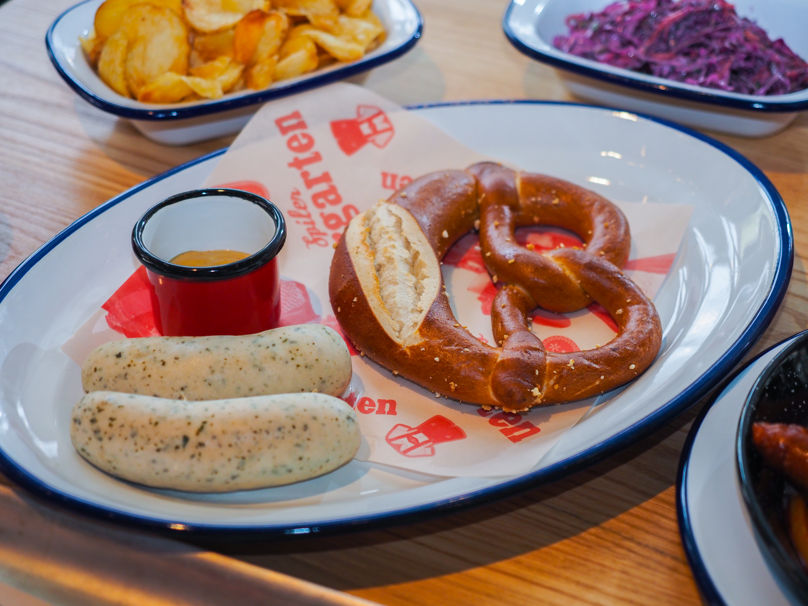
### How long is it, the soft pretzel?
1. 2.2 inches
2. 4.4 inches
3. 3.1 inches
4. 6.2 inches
4

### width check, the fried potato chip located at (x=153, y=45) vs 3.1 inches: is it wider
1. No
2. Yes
1

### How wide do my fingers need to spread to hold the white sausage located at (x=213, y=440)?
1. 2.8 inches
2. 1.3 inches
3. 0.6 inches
2

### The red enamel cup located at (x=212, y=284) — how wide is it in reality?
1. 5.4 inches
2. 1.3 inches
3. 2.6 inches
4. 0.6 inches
3

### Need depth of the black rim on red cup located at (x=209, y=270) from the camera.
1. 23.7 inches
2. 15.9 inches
2

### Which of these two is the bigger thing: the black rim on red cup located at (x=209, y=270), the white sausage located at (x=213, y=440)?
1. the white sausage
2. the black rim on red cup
1

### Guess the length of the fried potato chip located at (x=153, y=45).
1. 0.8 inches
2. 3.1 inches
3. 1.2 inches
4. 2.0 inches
4

